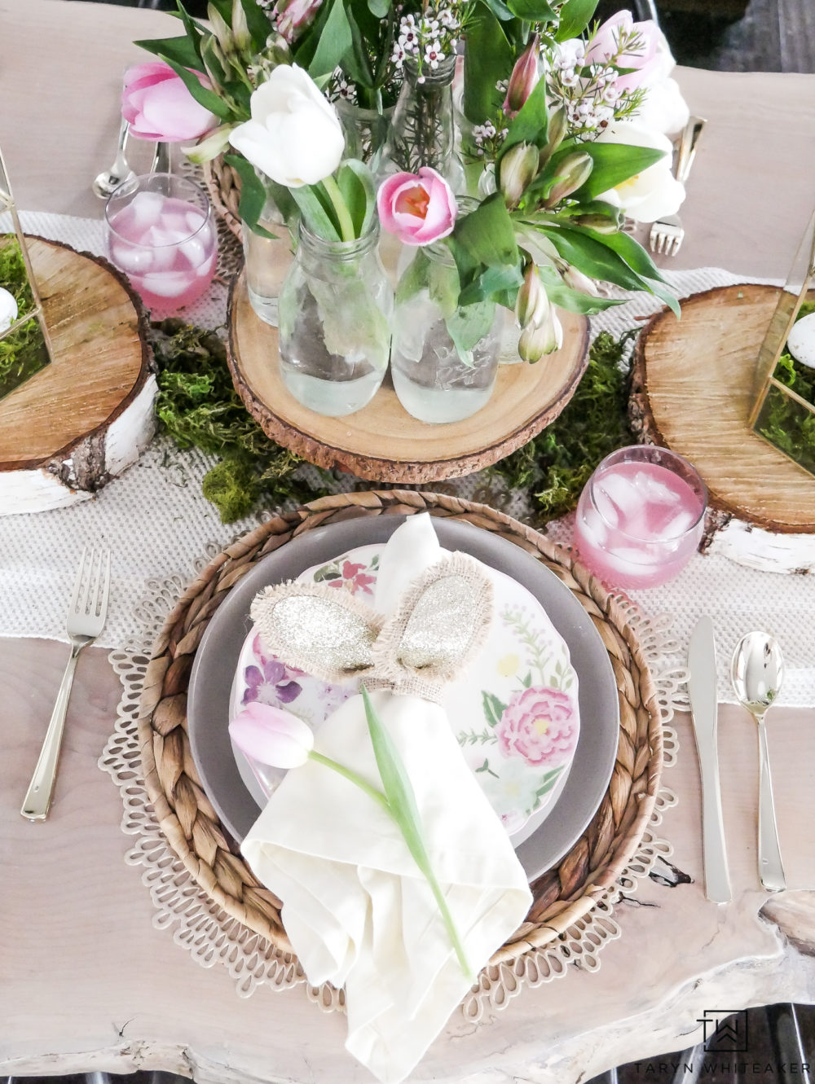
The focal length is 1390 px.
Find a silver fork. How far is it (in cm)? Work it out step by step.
Pixel: (78, 638)
Edges: (33, 819), (102, 549)
Span in the image = sqrt((102 - 33)**2 + (819 - 549)**2) = 279 px
Physical span ~ 19.0 cm
Depth = focal length * physical span / span in the image = 1390 * 19.0 / 279 = 94.7 cm
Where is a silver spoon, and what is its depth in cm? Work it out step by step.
Pixel: (759, 699)
Edges: (755, 632), (772, 890)
Span in the image = sqrt((772 - 755)**2 + (890 - 632)**2) = 259 px
Physical span ~ 17.6 cm
Depth = focal length * physical span / span in the image = 1390 * 17.6 / 259 = 94.5 cm
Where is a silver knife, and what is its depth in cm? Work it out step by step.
Pixel: (707, 756)
Edges: (699, 619), (719, 901)
Span in the image = sqrt((719 - 699)**2 + (901 - 619)**2) = 283 px
Physical span ~ 18.7 cm
Depth = focal length * physical span / span in the image = 1390 * 18.7 / 283 = 91.8 cm
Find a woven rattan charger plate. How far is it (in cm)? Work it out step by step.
Pixel: (222, 850)
Edges: (143, 698), (660, 755)
Span in the image = sqrt((660 - 143)**2 + (755 - 698)**2) = 520 px
Physical span ~ 32.9 cm
Depth = focal length * physical span / span in the image = 1390 * 32.9 / 520 = 87.9 cm
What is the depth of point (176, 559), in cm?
100.0
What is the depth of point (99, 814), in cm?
89.1
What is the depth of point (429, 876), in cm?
75.8
